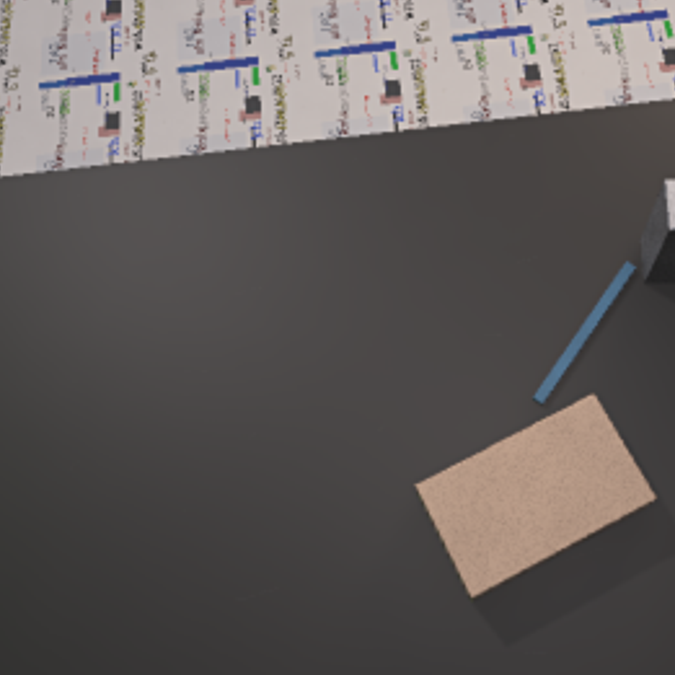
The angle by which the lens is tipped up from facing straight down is 20°.
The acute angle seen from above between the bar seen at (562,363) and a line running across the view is 53°.
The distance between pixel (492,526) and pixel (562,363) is 16cm.
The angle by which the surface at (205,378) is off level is 0°.
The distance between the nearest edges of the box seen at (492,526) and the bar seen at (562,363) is 2cm.
